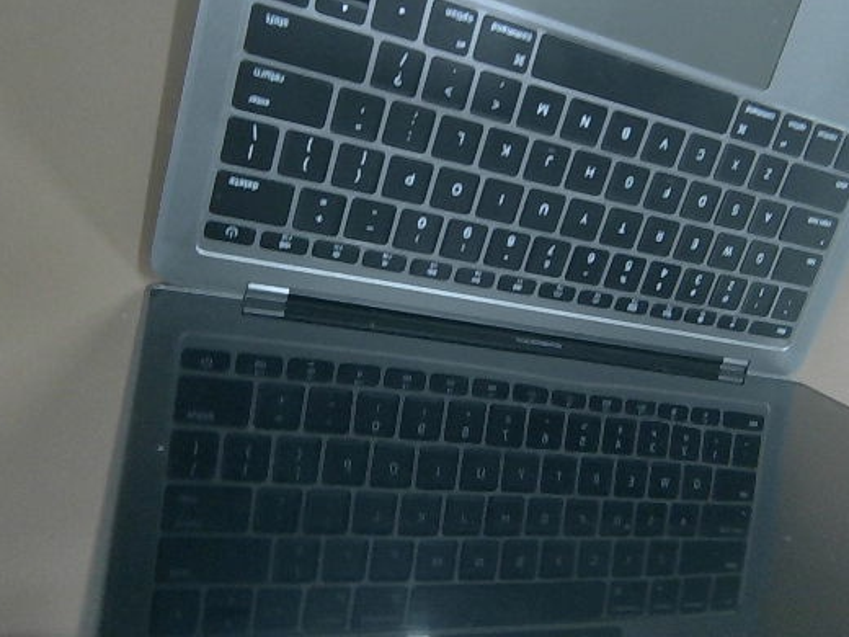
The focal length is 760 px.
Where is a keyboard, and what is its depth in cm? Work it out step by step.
Location: (422, 139)
Edges: (509, 301), (569, 41)
Size in pixels = √((569 - 509)² + (301 - 41)²) = 267 px
Real size ≈ 10.4 cm
Distance from the camera = focal length × real size / size in pixels = 760 × 10.4 / 267 = 29.6 cm
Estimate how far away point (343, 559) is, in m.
0.161
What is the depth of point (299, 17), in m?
0.251
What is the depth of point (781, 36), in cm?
31.5
